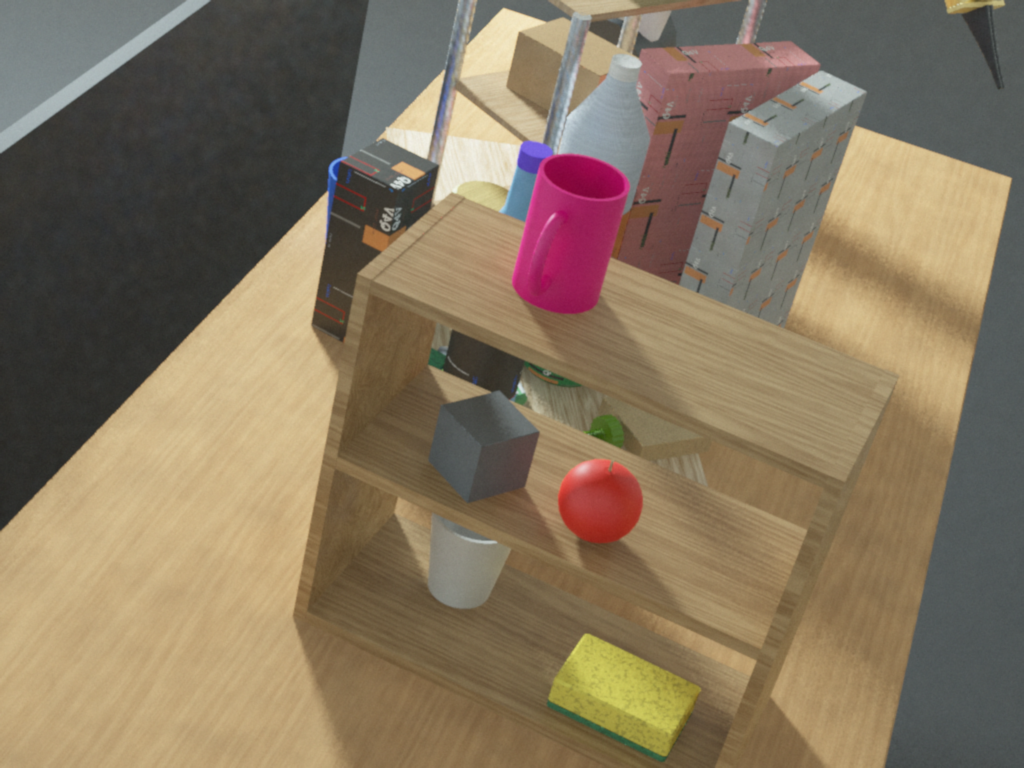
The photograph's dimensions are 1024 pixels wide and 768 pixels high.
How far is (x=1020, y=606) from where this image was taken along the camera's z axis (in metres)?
3.067

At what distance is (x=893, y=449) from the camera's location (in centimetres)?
194.2

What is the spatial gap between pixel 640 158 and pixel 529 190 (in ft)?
0.778

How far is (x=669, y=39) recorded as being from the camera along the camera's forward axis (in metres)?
2.407

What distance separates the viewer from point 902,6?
5221mm

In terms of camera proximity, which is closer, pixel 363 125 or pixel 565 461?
pixel 565 461

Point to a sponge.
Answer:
(623, 697)

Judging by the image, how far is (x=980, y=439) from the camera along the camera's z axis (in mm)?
3459

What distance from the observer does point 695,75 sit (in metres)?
1.880

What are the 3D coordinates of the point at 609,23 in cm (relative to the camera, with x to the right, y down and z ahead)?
(12.3, -45.5, 232.9)

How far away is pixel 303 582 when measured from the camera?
4.995ft

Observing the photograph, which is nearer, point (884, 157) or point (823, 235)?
point (823, 235)

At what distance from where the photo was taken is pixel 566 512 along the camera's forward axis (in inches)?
55.16

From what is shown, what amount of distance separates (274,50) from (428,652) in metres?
1.135

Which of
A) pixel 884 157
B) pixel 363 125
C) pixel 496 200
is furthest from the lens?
pixel 363 125

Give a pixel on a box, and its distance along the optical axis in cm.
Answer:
[368,222], 180.6 cm

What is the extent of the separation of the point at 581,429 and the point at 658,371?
0.525m

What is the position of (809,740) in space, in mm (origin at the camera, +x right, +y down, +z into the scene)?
(251, 301, 1555)

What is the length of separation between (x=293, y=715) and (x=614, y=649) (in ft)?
0.891
